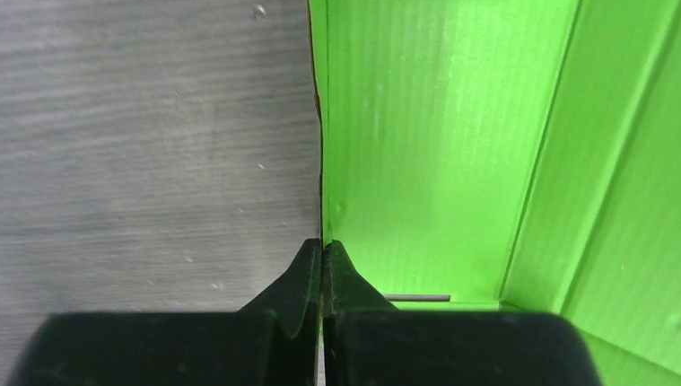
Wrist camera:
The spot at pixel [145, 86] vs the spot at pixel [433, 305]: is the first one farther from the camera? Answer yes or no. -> no
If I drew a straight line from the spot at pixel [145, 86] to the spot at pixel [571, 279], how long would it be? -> 0.159 m
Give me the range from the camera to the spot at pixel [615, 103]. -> 0.111 m
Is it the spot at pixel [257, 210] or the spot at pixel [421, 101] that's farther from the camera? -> the spot at pixel [257, 210]
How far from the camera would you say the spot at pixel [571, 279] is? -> 0.132 m
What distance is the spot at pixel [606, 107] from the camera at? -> 0.113 m
